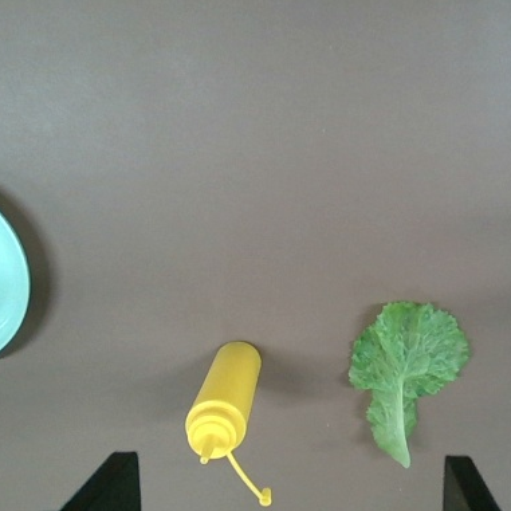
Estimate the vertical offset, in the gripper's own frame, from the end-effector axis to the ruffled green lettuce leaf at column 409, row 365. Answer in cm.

Down by 7.0 centimeters.

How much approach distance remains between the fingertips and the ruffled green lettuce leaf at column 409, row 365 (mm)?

About 354 millimeters.

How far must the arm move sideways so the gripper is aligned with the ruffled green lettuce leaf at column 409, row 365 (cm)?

Right by 9.4 centimeters.

